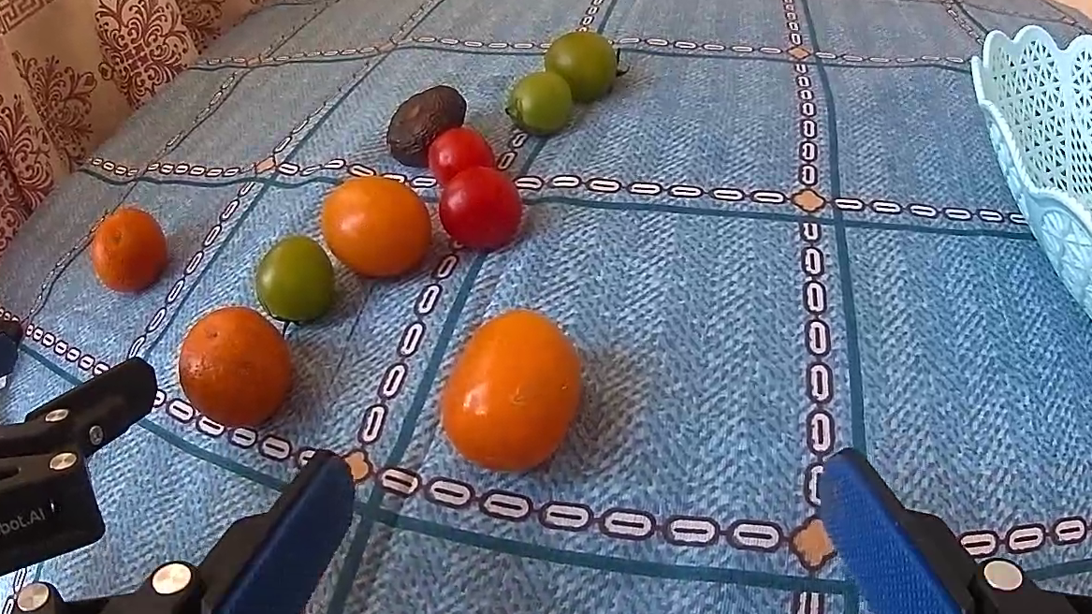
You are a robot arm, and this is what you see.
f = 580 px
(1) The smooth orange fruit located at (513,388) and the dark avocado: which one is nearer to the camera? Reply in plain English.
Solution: The smooth orange fruit, it seems.
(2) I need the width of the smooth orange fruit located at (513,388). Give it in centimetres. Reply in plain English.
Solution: It's about 3.1 cm across.
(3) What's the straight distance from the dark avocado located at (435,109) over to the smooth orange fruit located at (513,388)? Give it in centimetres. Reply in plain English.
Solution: About 14.9 cm apart.
